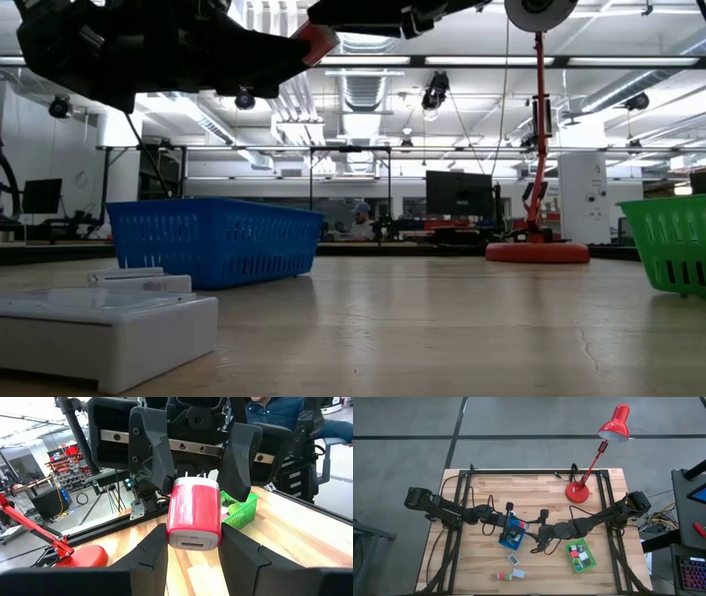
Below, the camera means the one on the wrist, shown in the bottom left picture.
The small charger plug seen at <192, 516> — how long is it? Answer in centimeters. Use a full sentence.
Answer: The actual length of the small charger plug seen at <192, 516> is close to 4.0 centimeters.
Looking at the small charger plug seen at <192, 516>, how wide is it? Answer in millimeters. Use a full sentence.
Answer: The span of the small charger plug seen at <192, 516> from edge to edge is 28 millimeters.
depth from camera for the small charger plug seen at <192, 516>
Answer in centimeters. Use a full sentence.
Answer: Seen from the camera, the small charger plug seen at <192, 516> lies at a depth of 8.9 centimeters.
